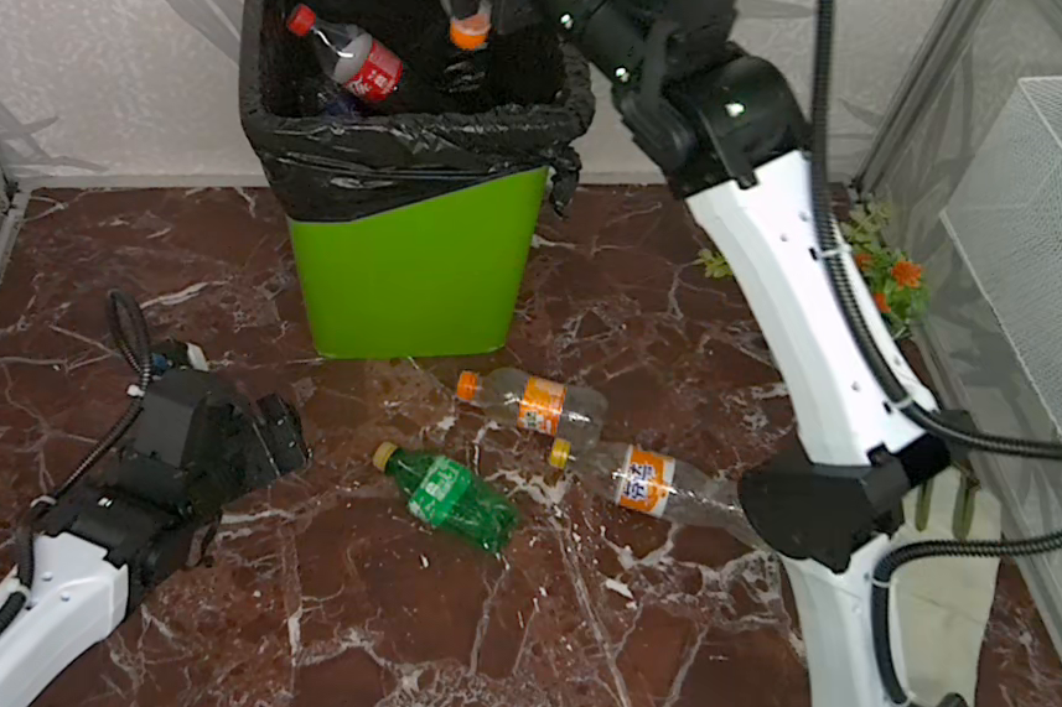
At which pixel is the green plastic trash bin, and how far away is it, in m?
(440, 275), 0.957 m
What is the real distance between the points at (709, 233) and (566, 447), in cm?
43.6
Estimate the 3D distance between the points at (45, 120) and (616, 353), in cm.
79.2
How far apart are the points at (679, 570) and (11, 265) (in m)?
0.865
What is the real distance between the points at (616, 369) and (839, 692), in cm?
46.9
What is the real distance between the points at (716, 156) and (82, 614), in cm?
46.1
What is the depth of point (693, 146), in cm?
52.6
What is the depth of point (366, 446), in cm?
98.6
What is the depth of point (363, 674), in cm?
83.9
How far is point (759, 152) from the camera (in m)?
0.523
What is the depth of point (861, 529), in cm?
52.0
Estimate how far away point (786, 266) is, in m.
0.522
